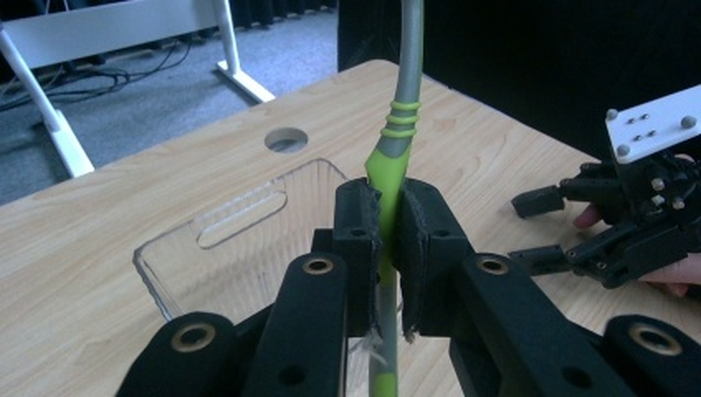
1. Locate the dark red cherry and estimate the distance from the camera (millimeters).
No dark red cherry visible
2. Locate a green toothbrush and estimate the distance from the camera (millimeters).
386,177, 99 millimeters
